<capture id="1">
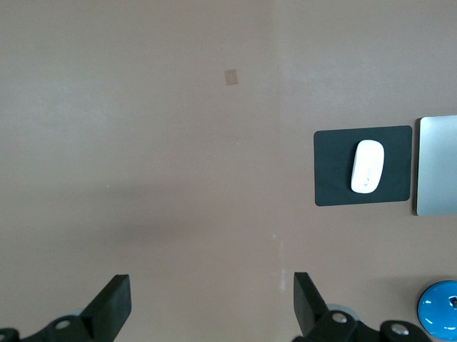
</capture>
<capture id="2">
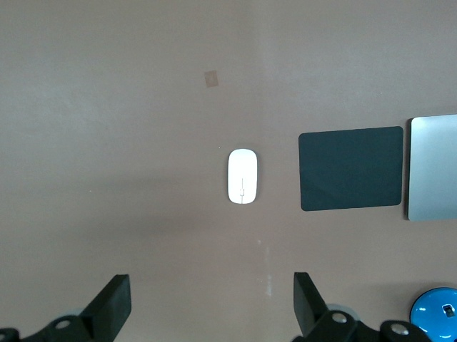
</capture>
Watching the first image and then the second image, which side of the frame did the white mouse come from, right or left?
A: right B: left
A
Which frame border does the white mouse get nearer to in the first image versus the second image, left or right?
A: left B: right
B
